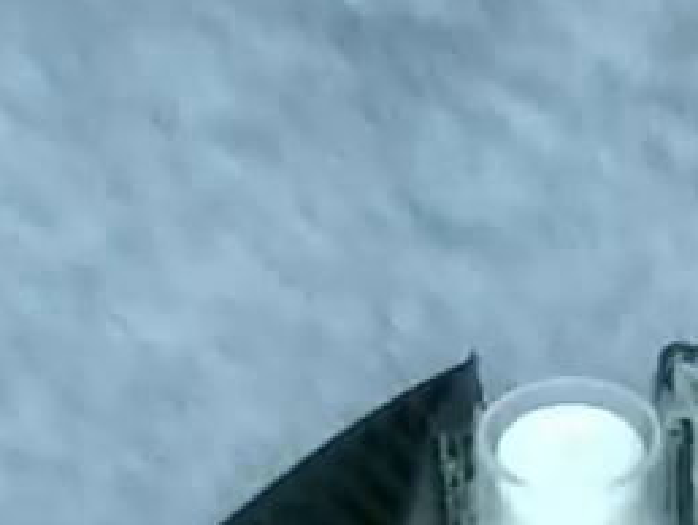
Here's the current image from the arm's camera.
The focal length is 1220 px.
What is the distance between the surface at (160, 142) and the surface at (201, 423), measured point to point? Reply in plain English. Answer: Just about 3.5 cm.
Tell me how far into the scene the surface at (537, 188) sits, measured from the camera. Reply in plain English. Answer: Estimated at 13.1 cm.
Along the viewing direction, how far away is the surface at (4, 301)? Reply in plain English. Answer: That's 14.9 cm.
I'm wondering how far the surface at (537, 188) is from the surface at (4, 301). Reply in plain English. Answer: Somewhere around 6.3 cm.
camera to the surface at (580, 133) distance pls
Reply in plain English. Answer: Looks like 12.8 cm.
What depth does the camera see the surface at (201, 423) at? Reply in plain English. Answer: It's roughly 15.1 cm from the lens.
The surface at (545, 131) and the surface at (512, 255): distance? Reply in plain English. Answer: About 1.5 cm, straight-line.
